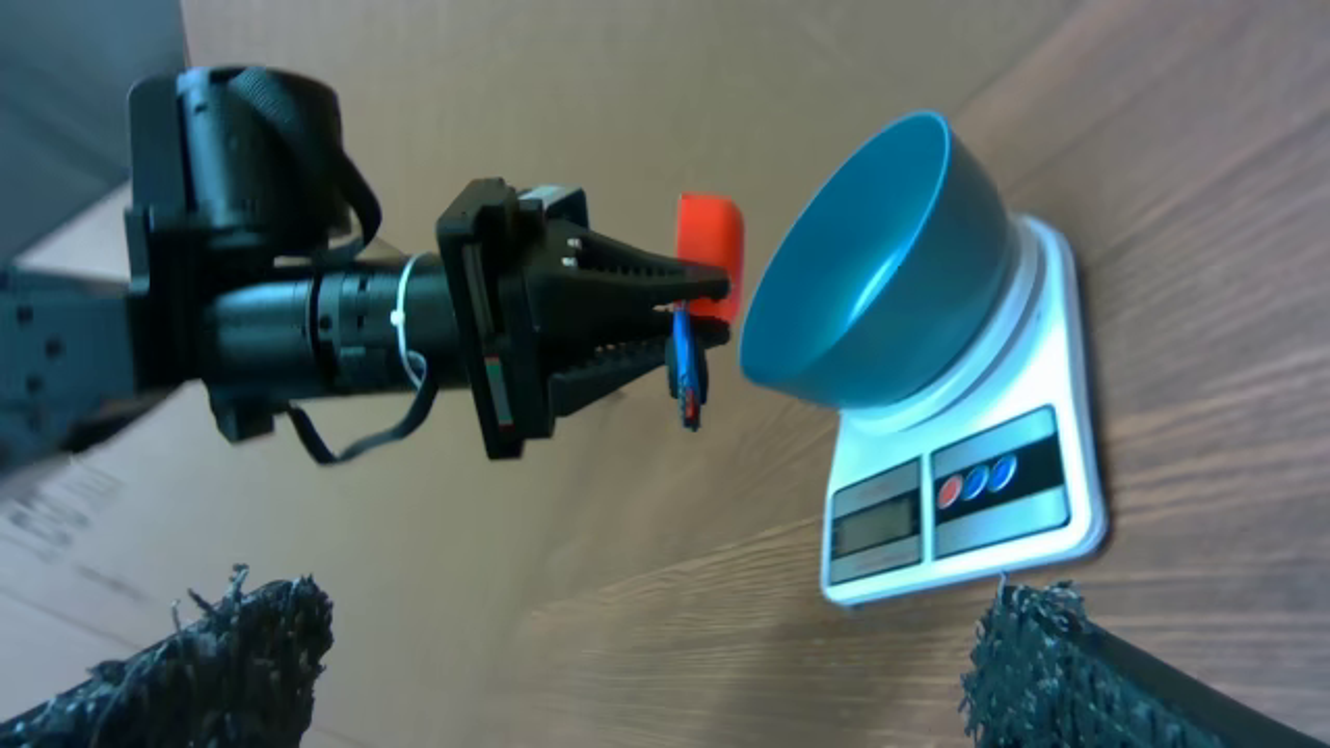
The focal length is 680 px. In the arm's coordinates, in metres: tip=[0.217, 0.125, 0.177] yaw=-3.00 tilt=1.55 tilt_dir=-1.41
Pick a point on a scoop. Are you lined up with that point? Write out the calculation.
Scoop: pixel (711, 231)
Spot straight below the gripper: below the image
Gap right in the image ≈ 0.012 m
Gap up in the image ≈ 0.217 m
Image right, in the arm's axes = (cos(yaw), sin(yaw)) = (cos(-3.00), sin(-3.00)) = (-0.990, -0.141)
Image up, in the arm's axes = (-sin(yaw), cos(yaw)) = (0.141, -0.990)
Move = gap right × image right + gap up × image up = 0.012 × (-0.990, -0.141) + 0.217 × (0.141, -0.990) = (0.019, -0.217) m
Target = tip + move = (0.217, 0.125) + (0.019, -0.217) = (0.236, -0.092) m
Distance to move = √(0.019² + (-0.217)²) = 0.218 m
Lined up (within 0.02 m)? 0.218 ≥ 0.02, so no
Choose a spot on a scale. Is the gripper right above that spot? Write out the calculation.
Scale: pixel (977, 489)
Spot straight below the gripper: below the image
Gap right in the image ≈ -0.008 m
Gap up in the image ≈ 0.176 m
Image right, in the arm's axes = (cos(yaw), sin(yaw)) = (cos(-3.00), sin(-3.00)) = (-0.990, -0.141)
Image up, in the arm's axes = (-sin(yaw), cos(yaw)) = (0.141, -0.990)
Move = gap right × image right + gap up × image up = -0.008 × (-0.990, -0.141) + 0.176 × (0.141, -0.990) = (0.033, -0.173) m
Target = tip + move = (0.217, 0.125) + (0.033, -0.173) = (0.250, -0.048) m
Distance to move = √(0.033² + (-0.173)²) = 0.176 m
Lined up (within 0.02 m)? 0.176 ≥ 0.02, so no
